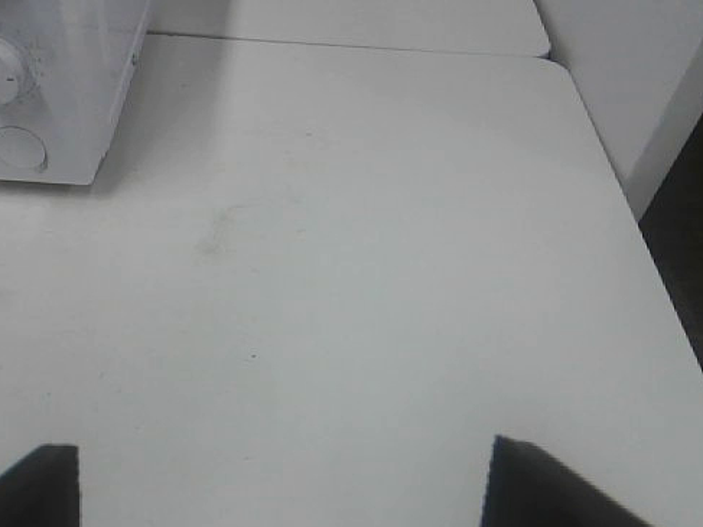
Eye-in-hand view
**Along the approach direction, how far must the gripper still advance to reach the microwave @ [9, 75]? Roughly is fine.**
~355mm

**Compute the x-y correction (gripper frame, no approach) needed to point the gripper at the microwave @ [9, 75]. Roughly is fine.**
left: 155mm, up: 47mm

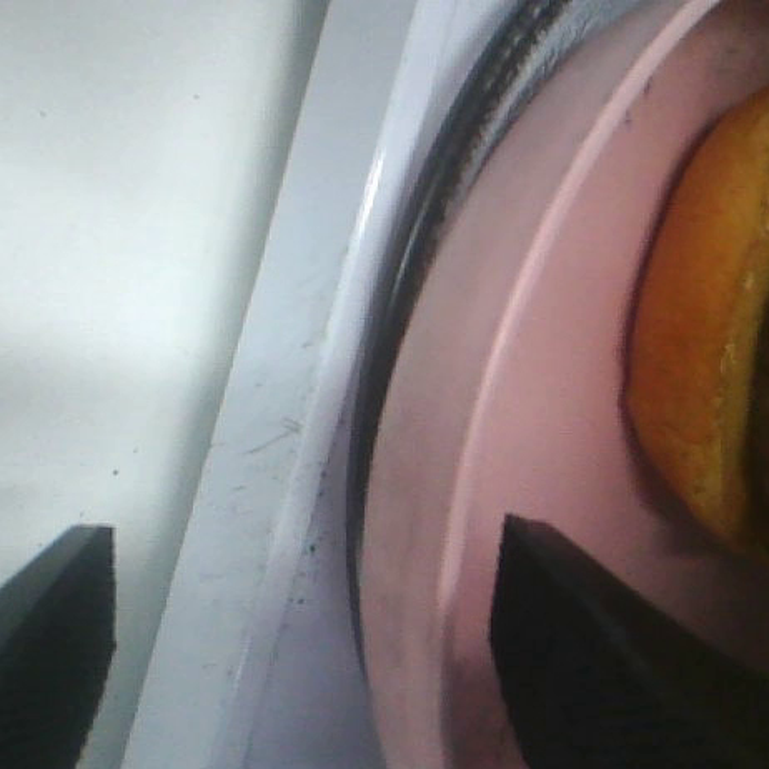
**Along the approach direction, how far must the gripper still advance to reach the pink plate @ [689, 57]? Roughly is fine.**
~78mm

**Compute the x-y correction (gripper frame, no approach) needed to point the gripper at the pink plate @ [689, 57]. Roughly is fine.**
right: 79mm, up: 70mm

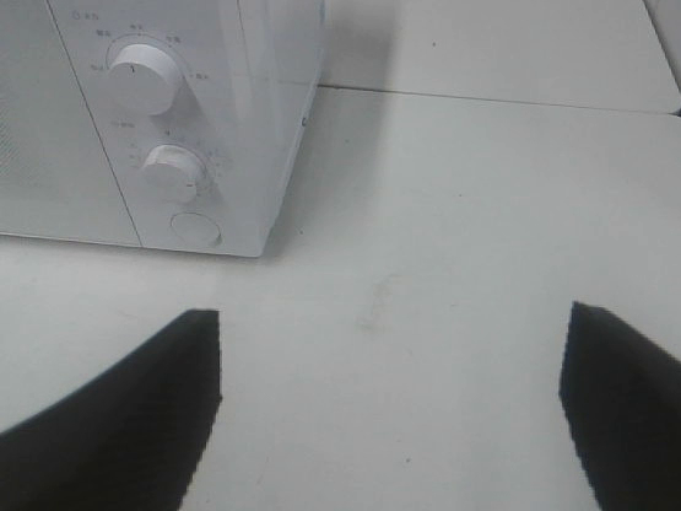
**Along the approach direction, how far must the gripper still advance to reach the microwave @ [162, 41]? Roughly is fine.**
~245mm

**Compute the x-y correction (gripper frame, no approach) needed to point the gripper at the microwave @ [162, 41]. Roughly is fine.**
left: 120mm, up: 29mm

